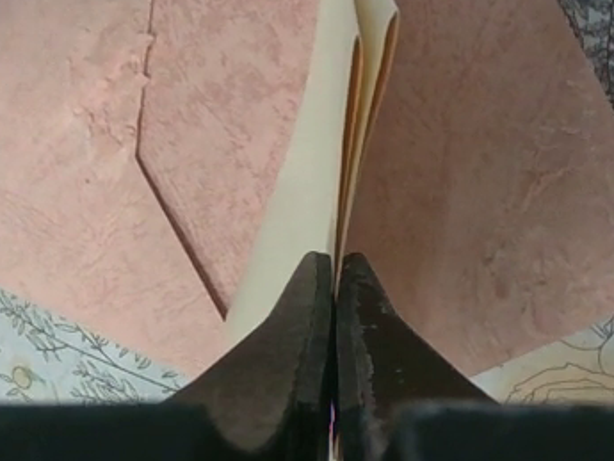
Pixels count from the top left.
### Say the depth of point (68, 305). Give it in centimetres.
About 23.9 centimetres.

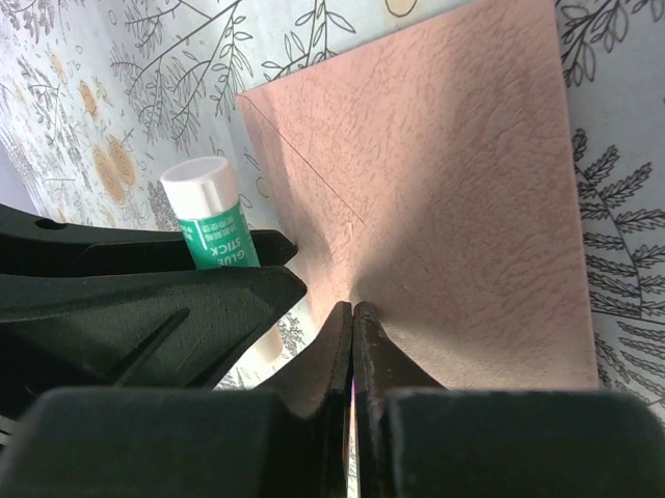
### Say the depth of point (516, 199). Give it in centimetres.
About 9.2 centimetres.

